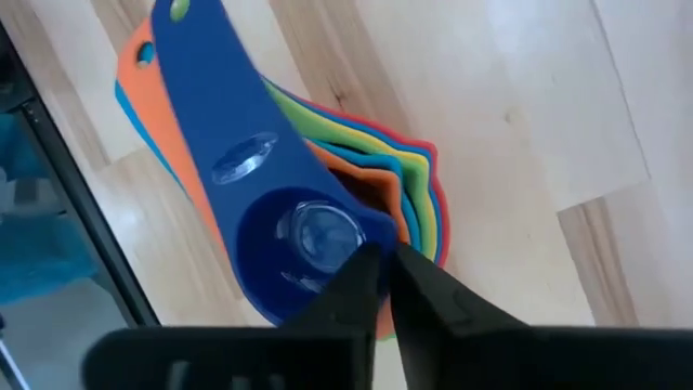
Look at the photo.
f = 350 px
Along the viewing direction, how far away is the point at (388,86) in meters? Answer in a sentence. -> The point at (388,86) appears at a camera distance of 0.17 m.
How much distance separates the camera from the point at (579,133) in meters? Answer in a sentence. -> Along the camera's viewing axis, the point at (579,133) is 0.16 m out.
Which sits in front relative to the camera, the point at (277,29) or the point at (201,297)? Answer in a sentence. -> Between the point at (277,29) and the point at (201,297), the one that comes first in depth is the point at (277,29).
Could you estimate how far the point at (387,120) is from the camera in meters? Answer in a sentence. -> Looking through the camera, the point at (387,120) is about 0.17 m away.
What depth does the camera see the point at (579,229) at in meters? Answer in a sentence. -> The camera sees the point at (579,229) at a depth of 0.17 m.
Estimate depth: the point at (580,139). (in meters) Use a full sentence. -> The camera's distance to the point at (580,139) comes out to 0.16 m.
